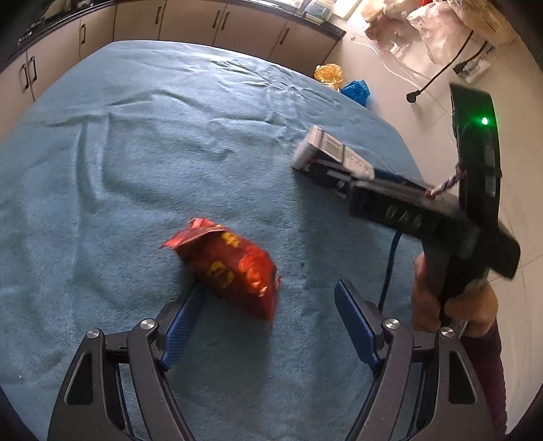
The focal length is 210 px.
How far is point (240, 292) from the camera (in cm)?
10.8
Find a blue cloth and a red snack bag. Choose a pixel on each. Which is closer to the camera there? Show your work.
Blue cloth: at (143, 142), depth ≈ 14.4 cm
Red snack bag: at (234, 265), depth ≈ 10.7 cm
Comparison: 10.7 < 14.4
Closer to the camera: red snack bag
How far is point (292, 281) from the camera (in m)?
0.15
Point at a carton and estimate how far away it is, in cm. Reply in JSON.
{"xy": [334, 145], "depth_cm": 17.8}
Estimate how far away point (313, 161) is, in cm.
18.0
